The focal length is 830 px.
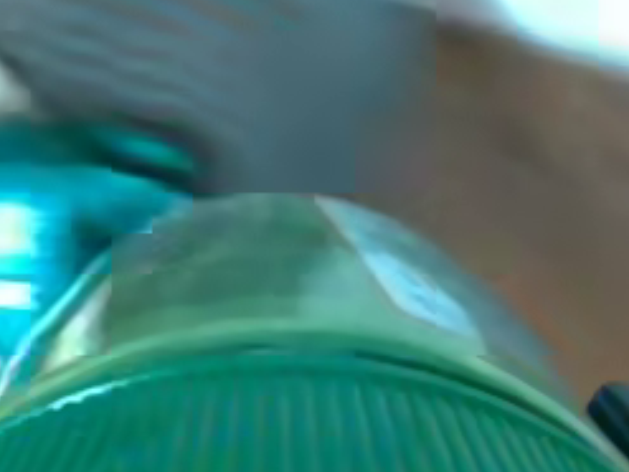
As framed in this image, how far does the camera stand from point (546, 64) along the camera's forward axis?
57.0 cm

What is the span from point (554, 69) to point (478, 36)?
0.186 feet

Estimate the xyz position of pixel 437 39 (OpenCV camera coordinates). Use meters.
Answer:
(0.085, -0.137, 0.569)

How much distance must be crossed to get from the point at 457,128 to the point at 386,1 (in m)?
0.108

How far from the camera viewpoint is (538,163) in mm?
544

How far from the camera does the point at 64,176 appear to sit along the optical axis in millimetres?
312

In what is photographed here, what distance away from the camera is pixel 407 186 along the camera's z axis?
0.529 m

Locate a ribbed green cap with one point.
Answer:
(275, 343)

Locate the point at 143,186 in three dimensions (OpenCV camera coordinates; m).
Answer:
(-0.069, -0.020, 0.326)

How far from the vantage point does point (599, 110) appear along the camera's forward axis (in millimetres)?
563

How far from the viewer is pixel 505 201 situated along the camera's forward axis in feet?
1.746

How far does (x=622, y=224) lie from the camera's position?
535mm

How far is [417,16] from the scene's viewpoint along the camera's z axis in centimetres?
57.4
